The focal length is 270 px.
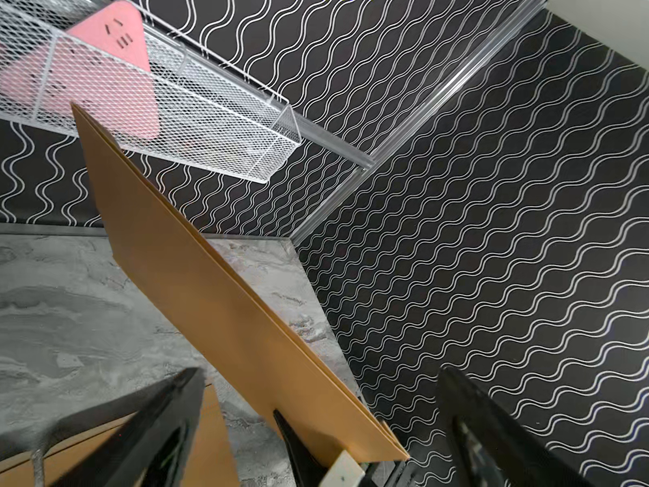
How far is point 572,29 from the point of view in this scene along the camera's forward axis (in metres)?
0.609

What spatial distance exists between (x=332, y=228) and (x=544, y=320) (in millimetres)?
645

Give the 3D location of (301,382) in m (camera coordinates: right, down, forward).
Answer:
(-0.017, 0.093, 0.201)

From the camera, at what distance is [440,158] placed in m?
0.784

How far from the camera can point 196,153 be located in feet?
1.278

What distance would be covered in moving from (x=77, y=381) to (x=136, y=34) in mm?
464

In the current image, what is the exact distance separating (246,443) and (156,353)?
9.34 inches

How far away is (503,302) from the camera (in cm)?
67.0

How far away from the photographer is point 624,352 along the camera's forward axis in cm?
54.2

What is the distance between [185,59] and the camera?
372 millimetres

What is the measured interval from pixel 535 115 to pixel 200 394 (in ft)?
2.789

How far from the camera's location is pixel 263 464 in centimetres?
54.6

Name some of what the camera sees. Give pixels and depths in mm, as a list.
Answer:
- bag [209, 287]: 199 mm

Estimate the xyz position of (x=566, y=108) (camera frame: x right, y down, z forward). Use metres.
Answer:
(0.553, -0.290, 0.610)

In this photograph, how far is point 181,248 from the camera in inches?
7.42

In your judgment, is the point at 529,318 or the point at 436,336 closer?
the point at 529,318

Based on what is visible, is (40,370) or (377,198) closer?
(40,370)

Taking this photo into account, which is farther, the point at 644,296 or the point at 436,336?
the point at 436,336
